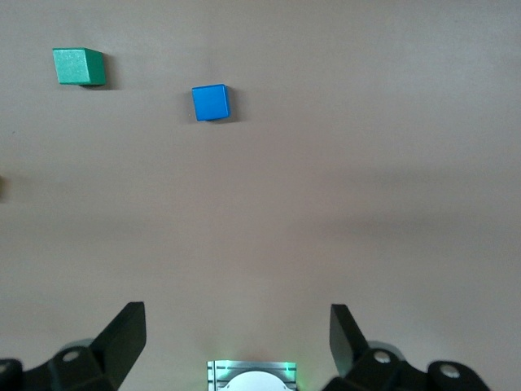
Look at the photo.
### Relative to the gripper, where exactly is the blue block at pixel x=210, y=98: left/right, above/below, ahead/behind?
Left 6.5 cm, then up 17.1 cm, then forward 33.5 cm

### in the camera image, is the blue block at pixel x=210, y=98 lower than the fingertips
No

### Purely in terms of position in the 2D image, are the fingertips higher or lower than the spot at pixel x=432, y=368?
Higher

